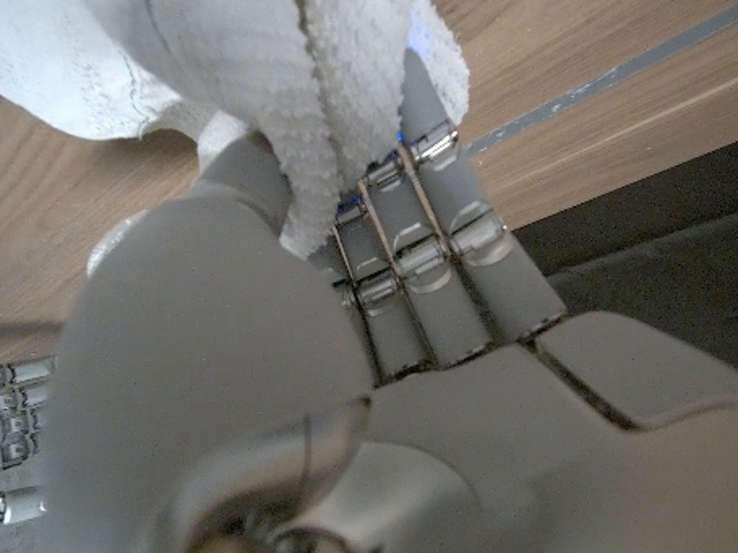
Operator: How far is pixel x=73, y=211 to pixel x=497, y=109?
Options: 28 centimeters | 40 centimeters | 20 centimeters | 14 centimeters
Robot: 28 centimeters
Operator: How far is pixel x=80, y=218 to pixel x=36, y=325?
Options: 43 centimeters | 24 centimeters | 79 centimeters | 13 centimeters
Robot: 24 centimeters
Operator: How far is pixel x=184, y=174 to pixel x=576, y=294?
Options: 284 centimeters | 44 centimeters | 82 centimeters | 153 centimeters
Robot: 44 centimeters
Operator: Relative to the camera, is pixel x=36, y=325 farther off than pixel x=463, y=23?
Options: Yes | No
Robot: Yes
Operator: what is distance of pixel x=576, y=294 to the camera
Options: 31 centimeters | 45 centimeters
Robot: 45 centimeters
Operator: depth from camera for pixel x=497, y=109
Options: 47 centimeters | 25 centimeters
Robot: 25 centimeters
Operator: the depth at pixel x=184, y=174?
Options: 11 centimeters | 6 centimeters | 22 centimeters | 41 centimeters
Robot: 22 centimeters
